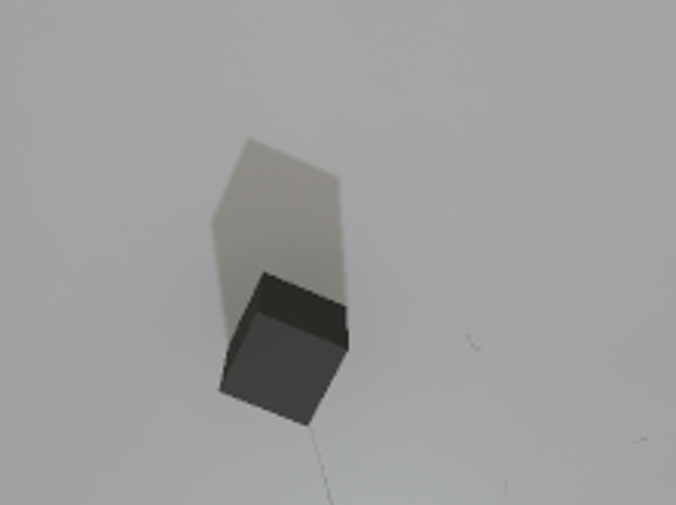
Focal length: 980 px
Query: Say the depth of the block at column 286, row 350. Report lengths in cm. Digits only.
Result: 19.0
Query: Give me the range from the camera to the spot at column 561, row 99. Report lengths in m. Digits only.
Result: 0.191
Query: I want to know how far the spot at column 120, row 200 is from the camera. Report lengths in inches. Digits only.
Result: 7.8
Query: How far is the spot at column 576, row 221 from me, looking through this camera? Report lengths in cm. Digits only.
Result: 20.1
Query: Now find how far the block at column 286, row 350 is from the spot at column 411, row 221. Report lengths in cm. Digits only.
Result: 3.7
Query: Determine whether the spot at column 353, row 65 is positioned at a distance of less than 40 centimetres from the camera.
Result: Yes.
